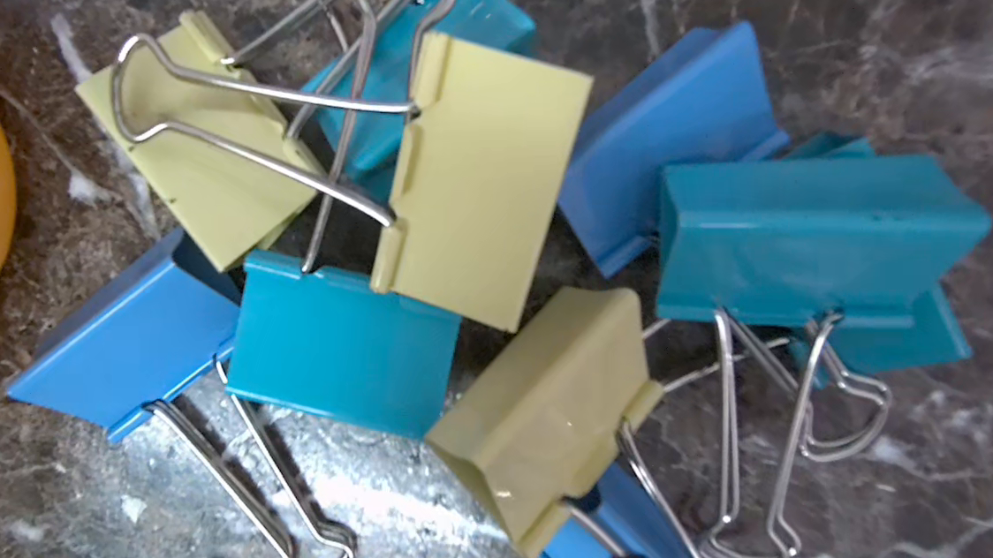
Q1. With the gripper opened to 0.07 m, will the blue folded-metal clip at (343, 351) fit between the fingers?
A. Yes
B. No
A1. A. Yes

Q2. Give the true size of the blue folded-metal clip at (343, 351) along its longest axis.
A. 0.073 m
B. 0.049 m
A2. B. 0.049 m

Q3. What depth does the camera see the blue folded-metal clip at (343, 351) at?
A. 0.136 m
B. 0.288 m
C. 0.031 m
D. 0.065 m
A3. A. 0.136 m

